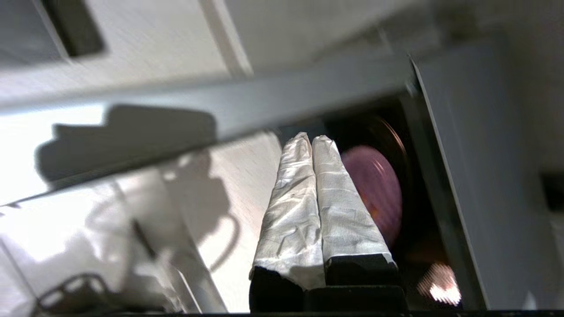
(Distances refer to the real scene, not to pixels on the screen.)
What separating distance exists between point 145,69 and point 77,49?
8.2cm

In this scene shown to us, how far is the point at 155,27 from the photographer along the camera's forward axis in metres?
0.427

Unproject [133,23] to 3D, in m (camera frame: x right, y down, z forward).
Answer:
(-0.217, -0.202, 0.411)

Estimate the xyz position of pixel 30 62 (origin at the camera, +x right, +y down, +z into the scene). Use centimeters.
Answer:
(-30.7, -12.1, 34.5)

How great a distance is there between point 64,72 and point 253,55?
25.4 cm

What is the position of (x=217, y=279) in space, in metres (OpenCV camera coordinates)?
(-0.103, 0.185, 0.445)

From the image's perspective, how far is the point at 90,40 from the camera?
1.251ft

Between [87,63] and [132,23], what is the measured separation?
0.089 metres

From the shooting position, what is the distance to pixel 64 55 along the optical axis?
0.364 metres

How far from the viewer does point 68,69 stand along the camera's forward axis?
1.192 feet

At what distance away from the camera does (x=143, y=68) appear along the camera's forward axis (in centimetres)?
41.3

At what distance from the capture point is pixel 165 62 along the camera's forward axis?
43.0 centimetres

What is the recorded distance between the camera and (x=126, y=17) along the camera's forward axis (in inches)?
16.03

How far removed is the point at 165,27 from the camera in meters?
0.436

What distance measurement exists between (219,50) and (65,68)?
217mm

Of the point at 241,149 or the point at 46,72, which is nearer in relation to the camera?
the point at 46,72

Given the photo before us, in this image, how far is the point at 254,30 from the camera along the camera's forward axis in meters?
0.438

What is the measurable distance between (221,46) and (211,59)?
2.8 cm
